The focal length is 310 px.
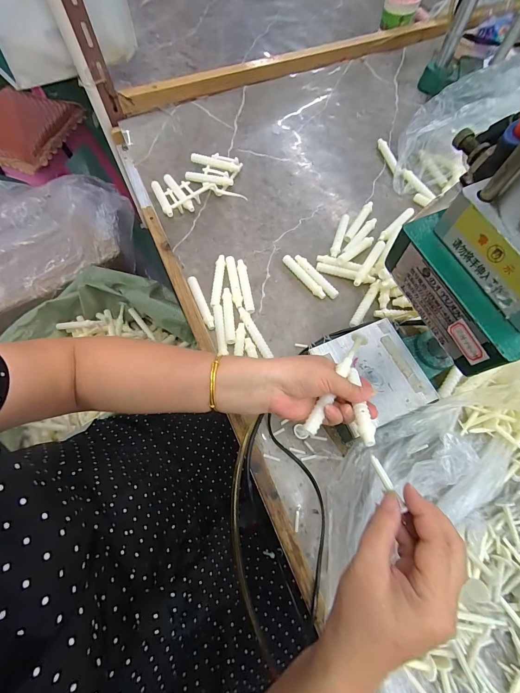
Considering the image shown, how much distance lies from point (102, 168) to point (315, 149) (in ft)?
2.615

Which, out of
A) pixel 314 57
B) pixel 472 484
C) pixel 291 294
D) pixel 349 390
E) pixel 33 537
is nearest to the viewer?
pixel 33 537

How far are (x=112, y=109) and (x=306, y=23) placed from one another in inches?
21.10

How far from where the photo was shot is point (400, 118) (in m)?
0.642

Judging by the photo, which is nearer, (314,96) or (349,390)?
(349,390)

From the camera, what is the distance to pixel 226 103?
639mm

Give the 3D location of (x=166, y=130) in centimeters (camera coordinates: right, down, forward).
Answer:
(-18.8, -43.5, 61.7)

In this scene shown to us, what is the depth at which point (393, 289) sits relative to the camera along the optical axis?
47.1cm

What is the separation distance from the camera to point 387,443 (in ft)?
1.220

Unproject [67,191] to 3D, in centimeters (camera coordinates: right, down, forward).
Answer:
(-47.3, -38.0, 75.2)

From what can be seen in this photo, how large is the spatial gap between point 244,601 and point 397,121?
2.910 feet

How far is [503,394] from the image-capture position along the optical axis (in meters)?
0.358

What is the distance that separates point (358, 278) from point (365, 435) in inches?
10.36

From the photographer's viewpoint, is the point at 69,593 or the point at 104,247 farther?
the point at 104,247

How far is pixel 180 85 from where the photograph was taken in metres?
0.609

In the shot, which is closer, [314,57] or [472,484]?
[472,484]

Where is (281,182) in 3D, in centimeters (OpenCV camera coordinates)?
(4.1, -31.1, 58.0)

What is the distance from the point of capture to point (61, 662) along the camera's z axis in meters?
0.151

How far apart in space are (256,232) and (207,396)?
0.346 metres

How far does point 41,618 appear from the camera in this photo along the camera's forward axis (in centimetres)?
15.0

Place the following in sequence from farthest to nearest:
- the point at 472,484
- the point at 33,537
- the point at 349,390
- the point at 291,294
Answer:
the point at 291,294 → the point at 472,484 → the point at 349,390 → the point at 33,537

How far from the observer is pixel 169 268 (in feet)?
1.558

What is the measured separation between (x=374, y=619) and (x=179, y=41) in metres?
1.039
